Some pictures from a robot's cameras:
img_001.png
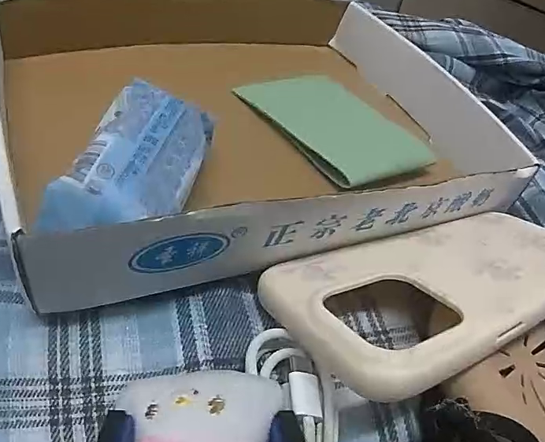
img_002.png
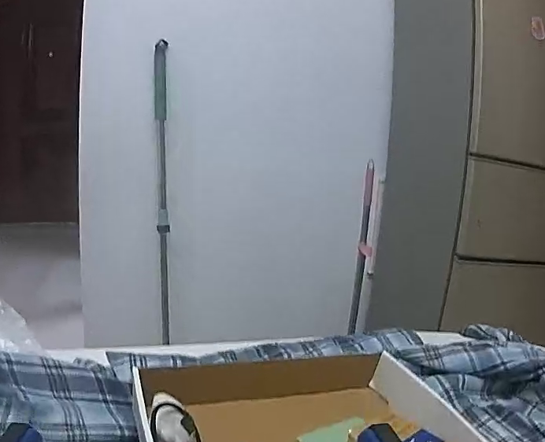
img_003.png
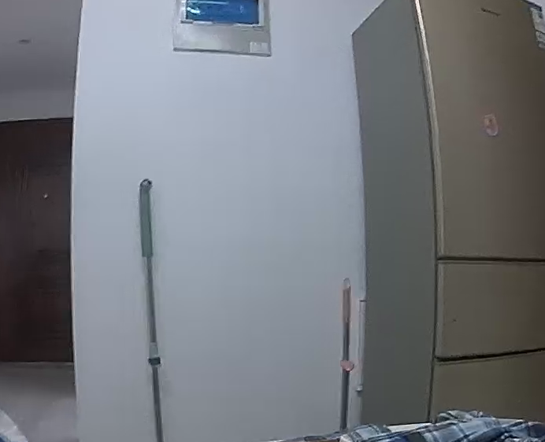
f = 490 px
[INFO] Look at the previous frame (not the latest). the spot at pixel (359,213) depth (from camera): 1568 millimetres.
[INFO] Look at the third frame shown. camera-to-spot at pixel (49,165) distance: 3842 millimetres.
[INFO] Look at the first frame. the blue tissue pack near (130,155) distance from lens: 155 millimetres.
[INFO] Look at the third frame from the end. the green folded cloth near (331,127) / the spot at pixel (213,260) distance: 122 millimetres.
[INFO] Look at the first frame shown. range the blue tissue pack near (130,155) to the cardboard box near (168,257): 39 millimetres.
